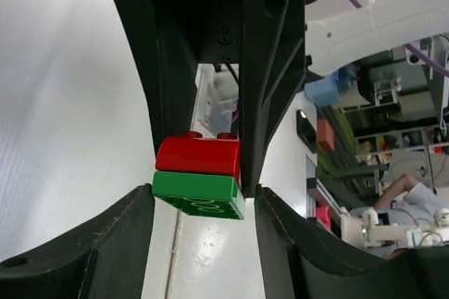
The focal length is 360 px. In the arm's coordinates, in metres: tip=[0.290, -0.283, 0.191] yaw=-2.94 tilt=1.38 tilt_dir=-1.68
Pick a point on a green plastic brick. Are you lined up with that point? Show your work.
Green plastic brick: at (198, 194)
Going straight down, the gripper lands at: (202, 194)
Error right in the picture ≈ -0.010 m
Error up in the picture ≈ -0.003 m
Picture right, in the arm's axes = (cos(yaw), sin(yaw)) = (cos(-2.94), sin(-2.94)) = (-0.980, -0.200)
Picture up, in the arm's axes = (-sin(yaw), cos(yaw)) = (0.200, -0.980)
Move = error right × picture right + error up × picture up = -0.010 × (-0.980, -0.200) + (-0.003) × (0.200, -0.980) = (0.009, 0.005) m
New position = tip + move = (0.290, -0.283) + (0.009, 0.005) = (0.299, -0.278) m
Distance to move = √(0.009² + 0.005²) = 0.010 m
Lined up (within 0.02 m)? 0.010 < 0.02, so yes
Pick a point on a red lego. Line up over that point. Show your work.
Red lego: at (195, 154)
Going straight down, the gripper lands at: (202, 194)
Error right in the picture ≈ -0.009 m
Error up in the picture ≈ 0.014 m
Picture right, in the arm's axes = (cos(yaw), sin(yaw)) = (cos(-2.94), sin(-2.94)) = (-0.980, -0.200)
Picture up, in the arm's axes = (-sin(yaw), cos(yaw)) = (0.200, -0.980)
Move = error right × picture right + error up × picture up = -0.009 × (-0.980, -0.200) + 0.014 × (0.200, -0.980) = (0.012, -0.012) m
New position = tip + move = (0.290, -0.283) + (0.012, -0.012) = (0.302, -0.295) m
Distance to move = √(0.012² + (-0.012)²) = 0.017 m
Lined up before the move (within 0.02 m)? 0.017 < 0.02, so yes
